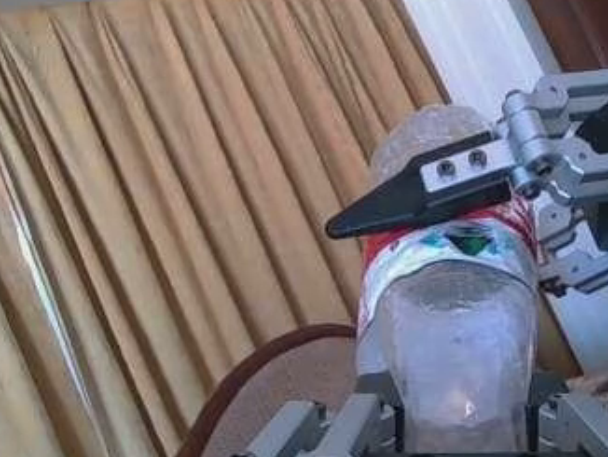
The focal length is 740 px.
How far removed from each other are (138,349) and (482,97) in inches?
52.95

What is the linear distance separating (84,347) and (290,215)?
80.8 centimetres

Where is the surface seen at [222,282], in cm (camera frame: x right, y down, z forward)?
(-25.3, 17.5, 244.7)

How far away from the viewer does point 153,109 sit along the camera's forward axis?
2.551 metres

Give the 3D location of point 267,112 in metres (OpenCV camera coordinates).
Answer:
(-0.125, -0.421, 2.727)

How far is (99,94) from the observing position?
248.5 cm

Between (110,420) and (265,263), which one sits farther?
(265,263)

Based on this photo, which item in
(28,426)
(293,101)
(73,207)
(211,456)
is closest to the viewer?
(211,456)

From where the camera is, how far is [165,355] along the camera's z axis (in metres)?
2.297

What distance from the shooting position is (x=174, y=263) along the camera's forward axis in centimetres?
240.7

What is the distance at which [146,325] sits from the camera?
7.551 ft

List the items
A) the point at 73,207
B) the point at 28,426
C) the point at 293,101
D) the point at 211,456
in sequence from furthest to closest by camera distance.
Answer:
the point at 293,101 → the point at 73,207 → the point at 28,426 → the point at 211,456

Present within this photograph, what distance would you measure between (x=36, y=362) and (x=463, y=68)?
159.0 cm

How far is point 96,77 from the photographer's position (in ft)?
8.196

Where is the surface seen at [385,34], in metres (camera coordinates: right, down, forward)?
(0.346, -0.823, 3.095)

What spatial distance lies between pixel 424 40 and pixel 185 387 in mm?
1416

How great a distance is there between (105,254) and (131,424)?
508 mm

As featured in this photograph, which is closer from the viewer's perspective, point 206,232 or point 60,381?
point 60,381

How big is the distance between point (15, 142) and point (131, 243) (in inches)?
17.10

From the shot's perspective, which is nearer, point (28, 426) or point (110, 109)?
point (28, 426)

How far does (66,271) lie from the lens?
222.6 cm

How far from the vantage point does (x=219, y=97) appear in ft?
8.721

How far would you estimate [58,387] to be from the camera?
2111 mm
